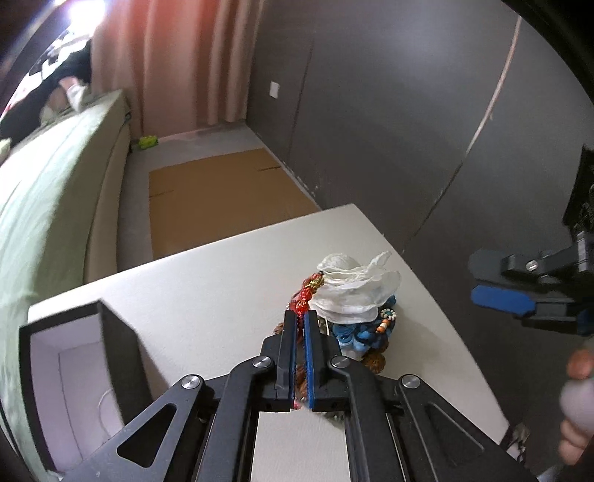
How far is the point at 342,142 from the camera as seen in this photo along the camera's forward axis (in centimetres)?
72.4

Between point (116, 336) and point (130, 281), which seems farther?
point (130, 281)

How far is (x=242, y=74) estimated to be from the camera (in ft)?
3.467

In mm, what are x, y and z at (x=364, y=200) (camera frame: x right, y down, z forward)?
(219, -192, 731)

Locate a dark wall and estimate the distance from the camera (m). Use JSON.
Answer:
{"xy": [408, 111], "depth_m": 0.463}

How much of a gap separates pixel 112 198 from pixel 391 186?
36.21 inches

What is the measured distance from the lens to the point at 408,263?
2.096 ft

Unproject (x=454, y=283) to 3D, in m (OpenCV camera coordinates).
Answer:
(0.414, 0.067, 0.508)

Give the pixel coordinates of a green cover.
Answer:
[48,193]

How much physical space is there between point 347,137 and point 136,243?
0.841 m

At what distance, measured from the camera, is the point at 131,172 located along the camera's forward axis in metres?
0.924

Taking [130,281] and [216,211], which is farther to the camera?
[216,211]

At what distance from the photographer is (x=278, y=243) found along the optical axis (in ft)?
0.749

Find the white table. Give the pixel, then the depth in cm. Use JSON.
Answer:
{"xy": [208, 282], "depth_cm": 19.0}

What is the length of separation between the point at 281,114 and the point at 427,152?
806 mm

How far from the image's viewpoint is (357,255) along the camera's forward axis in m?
0.236

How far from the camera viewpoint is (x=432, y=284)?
0.579 m

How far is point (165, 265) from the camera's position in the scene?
7.50 inches

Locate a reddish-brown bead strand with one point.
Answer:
(300, 375)

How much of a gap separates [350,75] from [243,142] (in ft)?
2.762

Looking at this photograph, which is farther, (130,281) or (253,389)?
(130,281)

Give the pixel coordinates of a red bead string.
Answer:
(306, 293)
